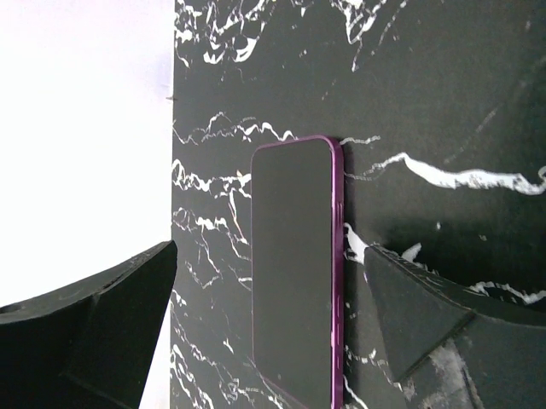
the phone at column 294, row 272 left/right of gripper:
Right
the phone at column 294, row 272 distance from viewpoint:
19 centimeters
